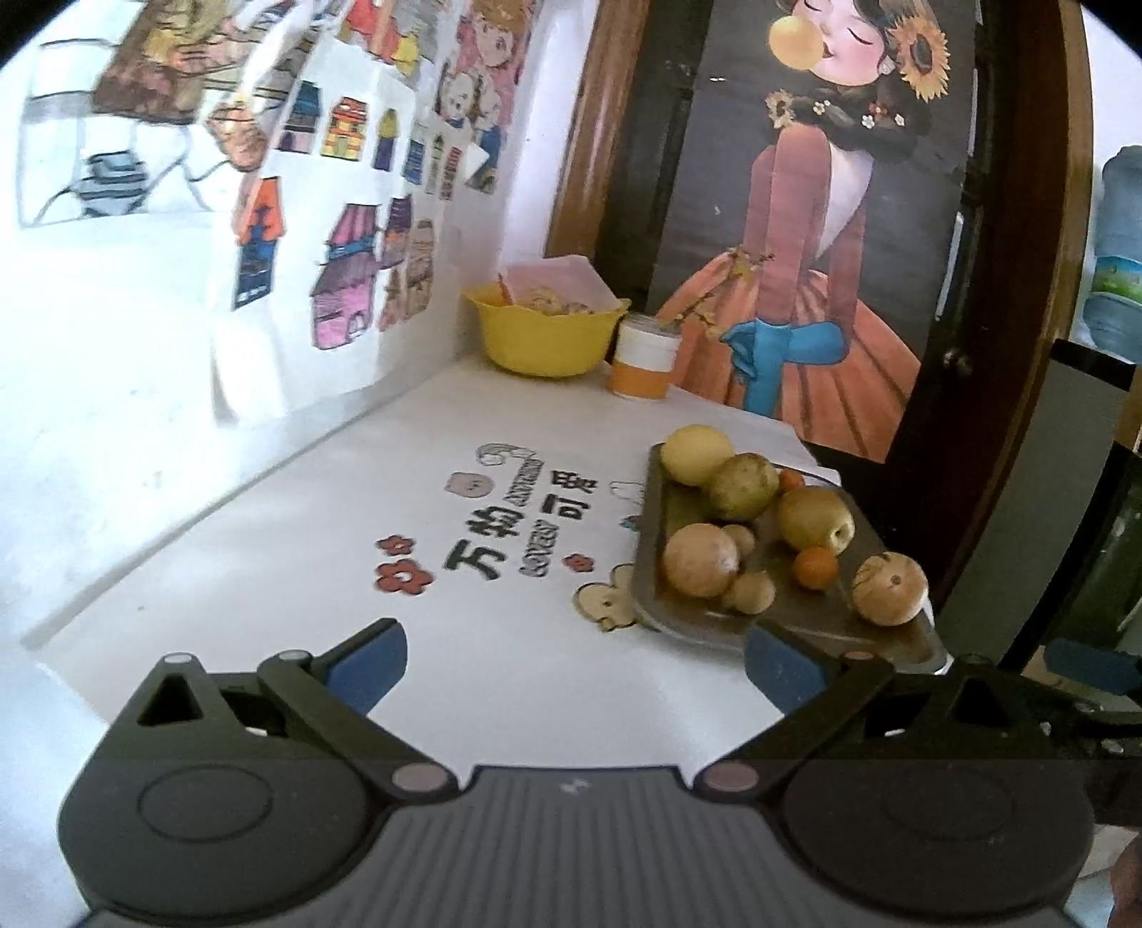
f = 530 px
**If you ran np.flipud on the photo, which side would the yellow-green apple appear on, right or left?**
right

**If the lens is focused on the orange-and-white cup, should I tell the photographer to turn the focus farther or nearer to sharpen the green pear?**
nearer

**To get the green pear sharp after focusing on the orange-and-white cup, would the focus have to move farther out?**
no

